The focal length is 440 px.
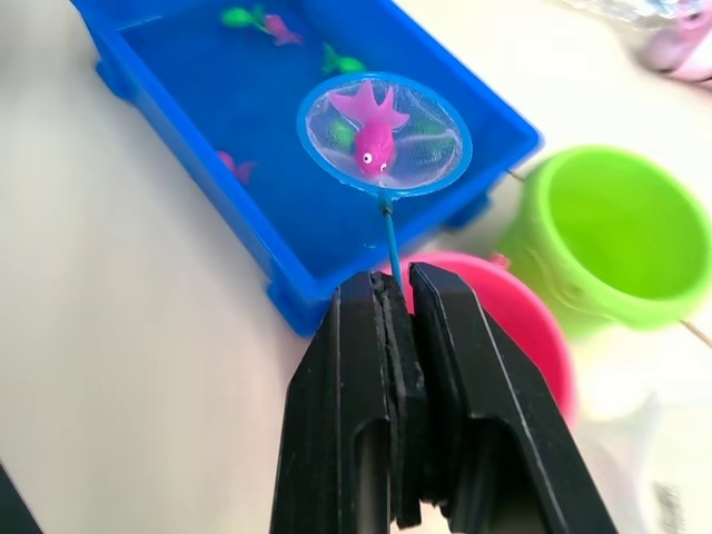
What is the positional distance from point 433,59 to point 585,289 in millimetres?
189

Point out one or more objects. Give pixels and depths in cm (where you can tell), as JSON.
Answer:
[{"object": "net", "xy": [448, 117]}, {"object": "pink fish", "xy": [374, 132], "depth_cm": 18.6}]

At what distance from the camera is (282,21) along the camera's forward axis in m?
0.366

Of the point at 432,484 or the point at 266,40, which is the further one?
the point at 266,40

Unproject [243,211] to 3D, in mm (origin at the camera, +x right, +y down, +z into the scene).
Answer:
(-60, -28, 232)

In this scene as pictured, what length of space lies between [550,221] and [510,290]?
49mm

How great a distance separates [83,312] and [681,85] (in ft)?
1.988

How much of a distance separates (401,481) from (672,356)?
33.3 cm

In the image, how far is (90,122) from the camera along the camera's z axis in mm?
308

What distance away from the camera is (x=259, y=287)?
0.280 meters

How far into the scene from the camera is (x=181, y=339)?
0.849 feet

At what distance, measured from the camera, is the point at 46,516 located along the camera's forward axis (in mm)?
210

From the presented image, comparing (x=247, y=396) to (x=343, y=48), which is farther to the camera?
(x=343, y=48)

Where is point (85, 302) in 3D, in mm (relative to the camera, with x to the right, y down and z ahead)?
(-161, 23, 257)

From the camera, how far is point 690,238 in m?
0.248

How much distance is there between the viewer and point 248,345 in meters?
0.264

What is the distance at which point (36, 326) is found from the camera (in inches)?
9.65

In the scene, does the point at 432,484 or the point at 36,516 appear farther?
the point at 36,516
